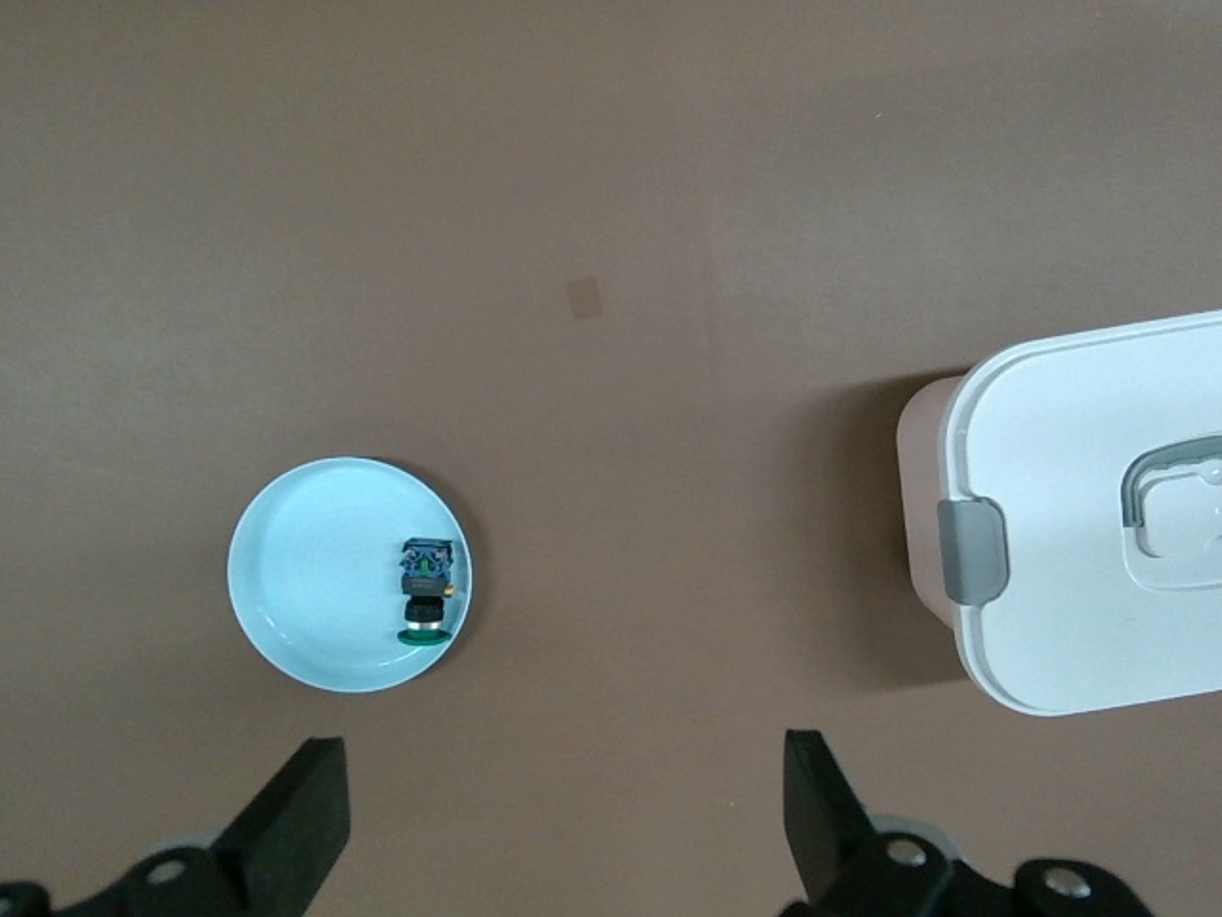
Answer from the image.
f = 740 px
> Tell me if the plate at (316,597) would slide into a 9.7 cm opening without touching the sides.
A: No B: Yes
A
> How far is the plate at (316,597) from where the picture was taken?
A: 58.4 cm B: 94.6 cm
A
